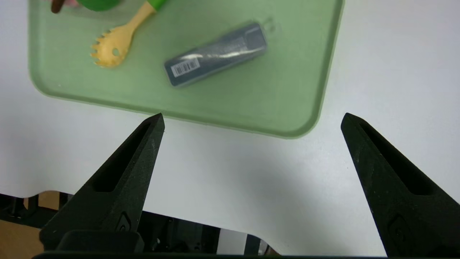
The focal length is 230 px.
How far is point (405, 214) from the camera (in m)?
0.071
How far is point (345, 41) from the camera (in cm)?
26.4
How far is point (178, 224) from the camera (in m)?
0.454
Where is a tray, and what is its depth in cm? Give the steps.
Position in the image: (259, 98)
Edges: (29, 68), (328, 68)
Span in pixels = 328 - 29 = 299 px
Real span ≈ 39.0 cm
Depth = focal length × real span / span in pixels = 230 × 39.0 / 299 = 30.0 cm
